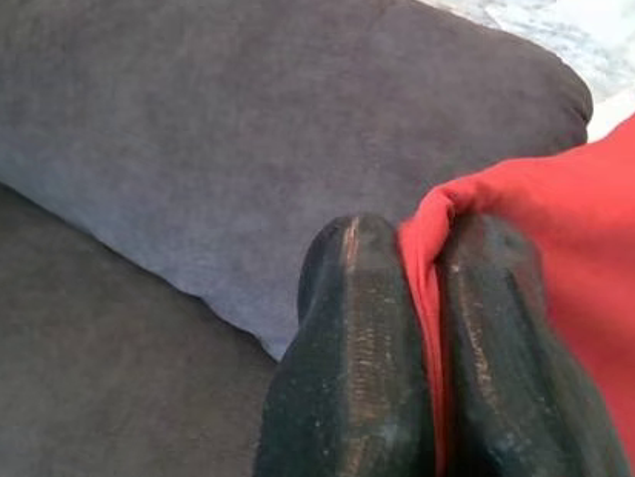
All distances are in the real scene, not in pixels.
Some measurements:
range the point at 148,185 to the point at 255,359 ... 13.4 centimeters.
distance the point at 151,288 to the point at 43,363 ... 7.9 centimeters.
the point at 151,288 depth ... 43.7 centimeters.
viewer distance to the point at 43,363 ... 40.0 centimeters.
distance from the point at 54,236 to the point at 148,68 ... 14.6 centimeters.
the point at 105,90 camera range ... 43.9 centimeters.
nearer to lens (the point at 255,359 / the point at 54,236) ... The point at 255,359.
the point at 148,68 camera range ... 43.0 centimeters.
